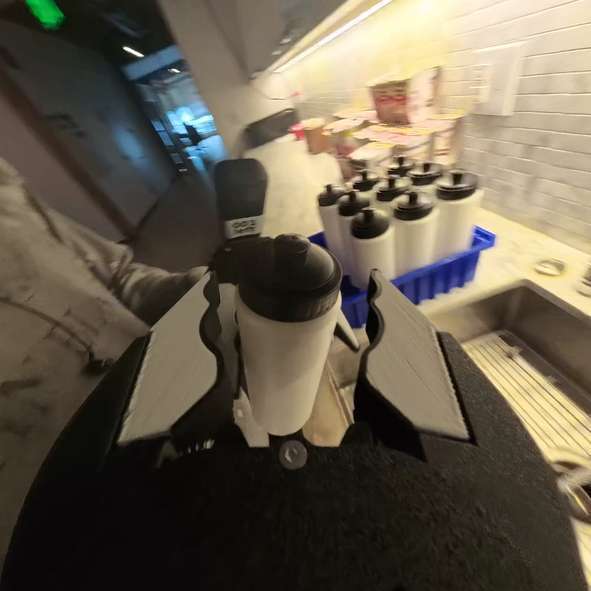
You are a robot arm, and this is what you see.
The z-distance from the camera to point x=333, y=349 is 0.507 meters.
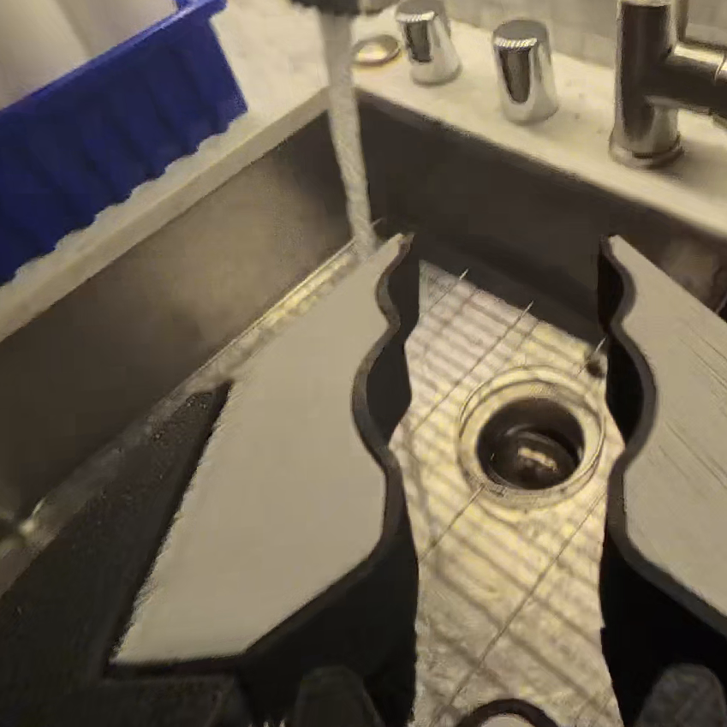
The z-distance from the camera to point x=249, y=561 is 0.076 meters.
